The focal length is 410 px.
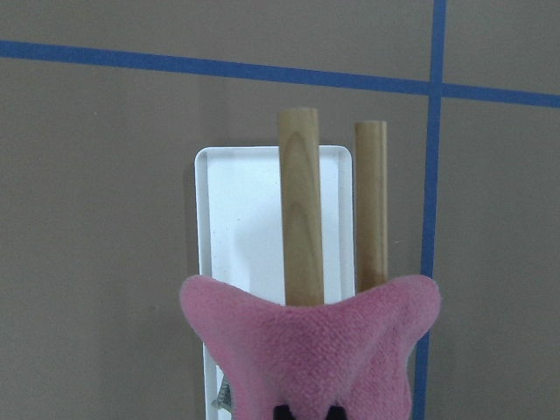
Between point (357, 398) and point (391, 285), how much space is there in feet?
0.136

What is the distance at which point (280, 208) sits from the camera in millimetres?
278

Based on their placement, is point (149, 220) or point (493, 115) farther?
point (493, 115)

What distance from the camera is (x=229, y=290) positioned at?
157mm

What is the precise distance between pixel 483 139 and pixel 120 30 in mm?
266

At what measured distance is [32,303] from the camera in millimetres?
252

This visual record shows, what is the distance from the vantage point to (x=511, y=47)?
0.309m

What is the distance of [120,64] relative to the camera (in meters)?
0.255

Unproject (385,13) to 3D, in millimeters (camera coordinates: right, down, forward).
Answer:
(74, -141, 288)

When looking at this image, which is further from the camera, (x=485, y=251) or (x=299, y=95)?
(x=485, y=251)

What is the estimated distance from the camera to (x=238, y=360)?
142 millimetres

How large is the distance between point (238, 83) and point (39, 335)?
20.5 cm

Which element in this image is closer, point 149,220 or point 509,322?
point 149,220

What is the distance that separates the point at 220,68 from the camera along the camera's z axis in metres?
0.267

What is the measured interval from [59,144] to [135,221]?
0.214 ft

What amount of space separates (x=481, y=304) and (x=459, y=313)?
20 millimetres

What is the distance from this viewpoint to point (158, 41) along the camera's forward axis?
0.849 feet

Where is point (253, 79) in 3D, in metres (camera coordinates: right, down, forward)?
(-0.018, -0.089, 0.272)

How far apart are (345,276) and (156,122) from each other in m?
0.166

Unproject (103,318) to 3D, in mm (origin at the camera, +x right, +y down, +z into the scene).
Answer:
(-113, 68, 261)

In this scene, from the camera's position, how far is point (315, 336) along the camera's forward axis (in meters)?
0.125
